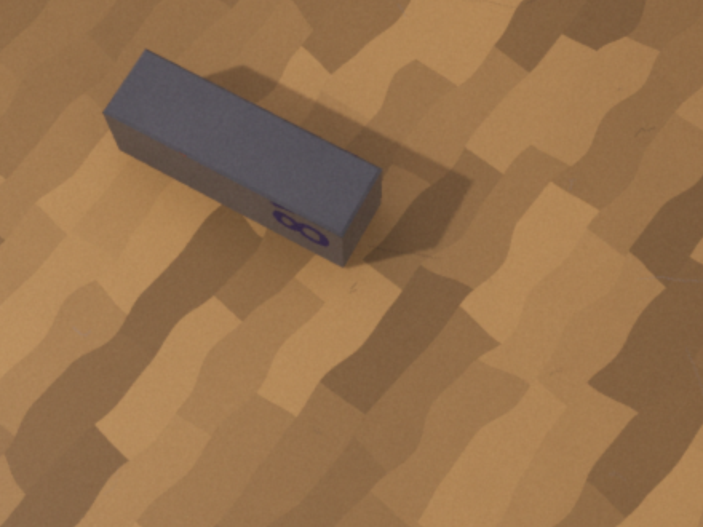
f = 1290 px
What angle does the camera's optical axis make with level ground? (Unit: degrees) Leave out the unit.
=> 72
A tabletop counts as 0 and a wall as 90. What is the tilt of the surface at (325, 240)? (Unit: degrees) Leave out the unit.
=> 90
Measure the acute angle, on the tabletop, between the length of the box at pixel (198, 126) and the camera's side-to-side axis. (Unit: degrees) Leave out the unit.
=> 29
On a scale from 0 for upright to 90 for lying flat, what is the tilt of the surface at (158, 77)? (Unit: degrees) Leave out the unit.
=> 90
